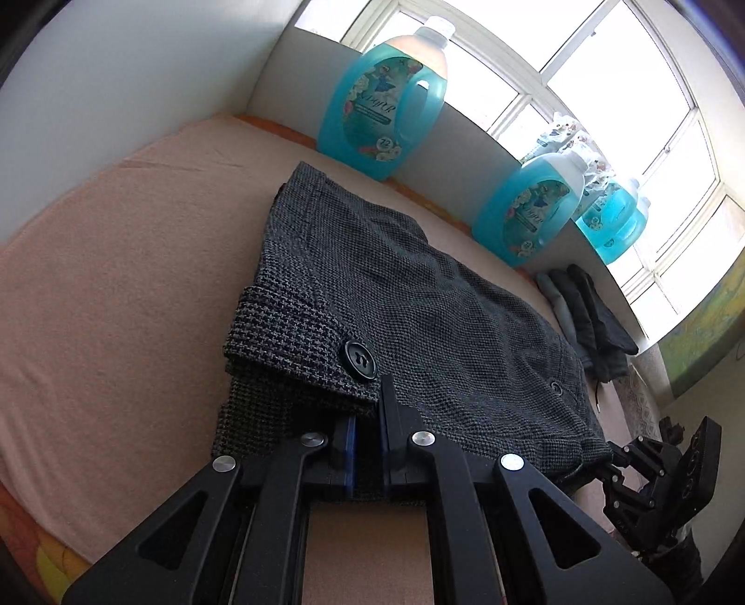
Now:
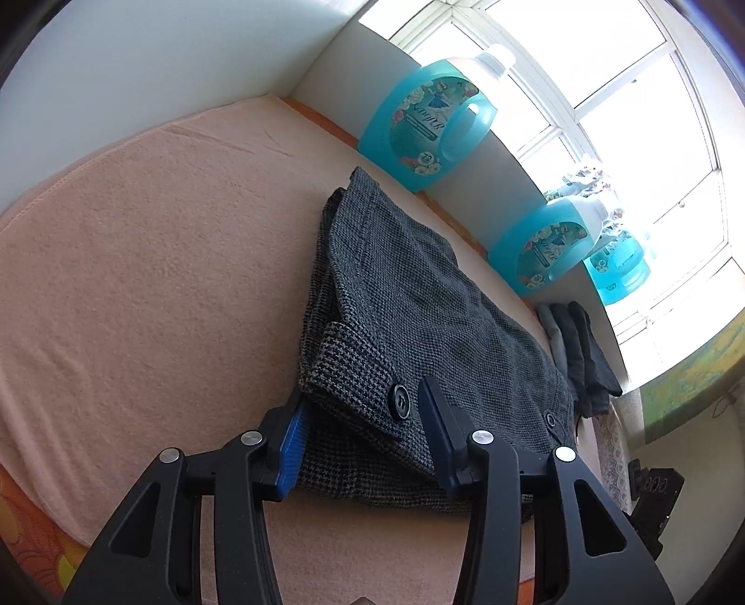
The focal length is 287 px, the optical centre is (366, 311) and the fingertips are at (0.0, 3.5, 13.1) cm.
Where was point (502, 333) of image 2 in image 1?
[486, 302]
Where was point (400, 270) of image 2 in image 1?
[353, 250]
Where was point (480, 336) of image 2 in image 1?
[456, 307]
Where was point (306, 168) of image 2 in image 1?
[255, 174]
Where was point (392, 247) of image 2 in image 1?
[342, 230]
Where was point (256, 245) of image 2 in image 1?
[199, 253]
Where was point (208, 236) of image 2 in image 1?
[154, 252]
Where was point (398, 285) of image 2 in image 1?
[351, 266]
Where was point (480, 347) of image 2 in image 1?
[458, 319]
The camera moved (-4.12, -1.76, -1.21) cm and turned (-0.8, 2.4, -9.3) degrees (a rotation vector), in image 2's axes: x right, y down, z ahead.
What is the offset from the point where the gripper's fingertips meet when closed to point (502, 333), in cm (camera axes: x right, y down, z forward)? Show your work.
Same point in image 1: (486, 302)
Lens distortion: too large to triangulate
Depth ≈ 29.7 cm
Right of the camera ≈ 15.2 cm
Down from the camera ≈ 2.5 cm
From the fingertips = (right, down, depth) − fingertips = (15.2, 2.5, 29.7) − (0.0, 3.5, 13.1) = (15.2, -1.0, 16.6) cm
If I closed now, would that point be between the fingertips? no
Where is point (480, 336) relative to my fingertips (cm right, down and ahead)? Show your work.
Same point in image 1: (456, 307)
Lens distortion: too large to triangulate
Depth ≈ 25.7 cm
Right of the camera ≈ 10.8 cm
Down from the camera ≈ 2.4 cm
From the fingertips = (right, down, depth) − fingertips = (10.8, 2.4, 25.7) − (0.0, 3.5, 13.1) = (10.8, -1.1, 12.6) cm
If I closed now, would that point be between the fingertips? no
